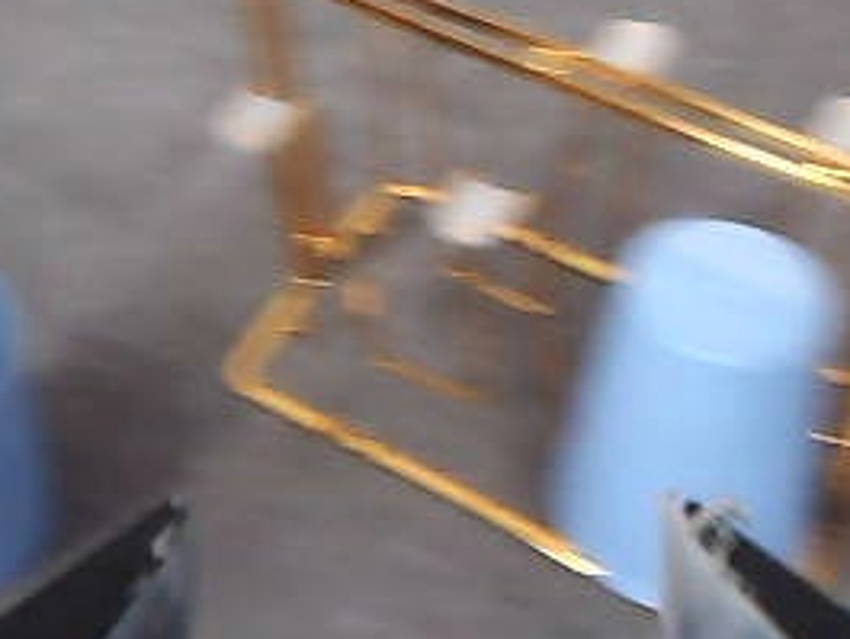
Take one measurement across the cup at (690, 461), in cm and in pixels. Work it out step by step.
Actual size ≈ 12.6 cm
Endpoints: (650, 605), (755, 228)
Apparent size = sqrt((755 - 650)^2 + (605 - 228)^2) = 391 px
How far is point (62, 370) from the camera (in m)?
0.567
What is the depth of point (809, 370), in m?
0.406
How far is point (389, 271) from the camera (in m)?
0.600
